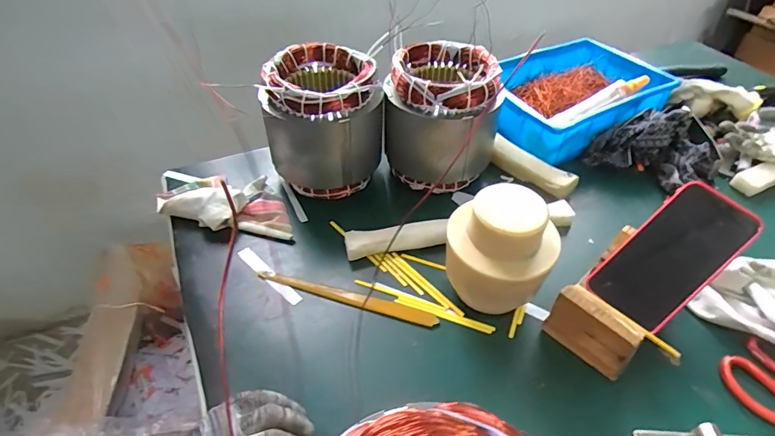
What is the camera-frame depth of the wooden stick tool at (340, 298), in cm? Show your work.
Opposite edges: (258, 272), (439, 323)
True size parallel to the image plane ~ 21.2 cm
Size in the image = sqrt((439 - 258)**2 + (323 - 272)**2) = 188 px
Focal length ~ 430 px
Distance = focal length * true size / size in the image = 430 * 21.2 / 188 = 48.5 cm
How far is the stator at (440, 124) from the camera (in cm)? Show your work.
Opposite edges: (443, 40), (443, 193)
True size parallel to the image plane ~ 21.3 cm
Size in the image = 193 - 40 = 153 px
Distance = focal length * true size / size in the image = 430 * 21.3 / 153 = 59.9 cm
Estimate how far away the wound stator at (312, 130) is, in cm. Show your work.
Opposite edges: (320, 42), (320, 198)
True size parallel to the image plane ~ 21.4 cm
Size in the image = 198 - 42 = 156 px
Distance = focal length * true size / size in the image = 430 * 21.4 / 156 = 59.0 cm
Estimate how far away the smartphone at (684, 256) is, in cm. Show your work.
Opposite edges: (617, 309), (732, 199)
True size parallel to the image plane ~ 16.5 cm
Size in the image = sqrt((732 - 617)**2 + (309 - 199)**2) = 159 px
Distance = focal length * true size / size in the image = 430 * 16.5 / 159 = 44.6 cm
